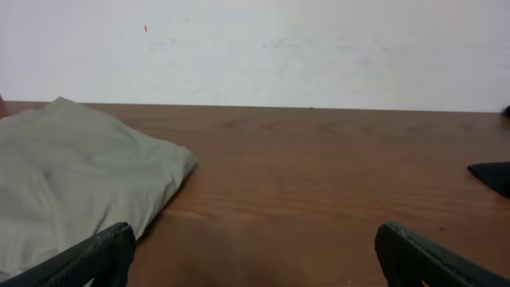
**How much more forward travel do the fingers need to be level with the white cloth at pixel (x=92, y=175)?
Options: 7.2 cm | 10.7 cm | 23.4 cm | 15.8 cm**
15.8 cm

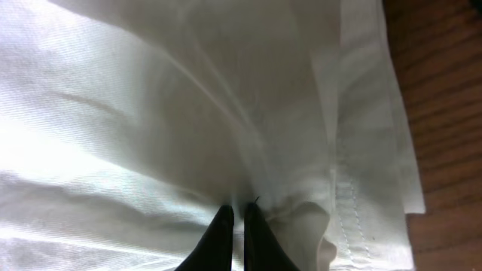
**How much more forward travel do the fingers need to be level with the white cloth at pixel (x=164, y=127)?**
0.8 cm

